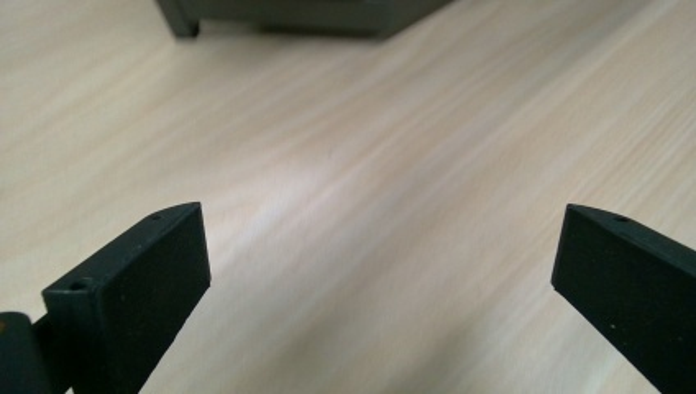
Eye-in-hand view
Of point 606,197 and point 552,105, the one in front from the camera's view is point 606,197.
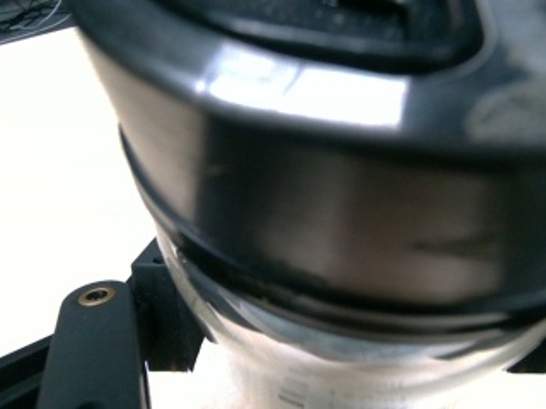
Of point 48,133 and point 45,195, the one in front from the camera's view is point 45,195.
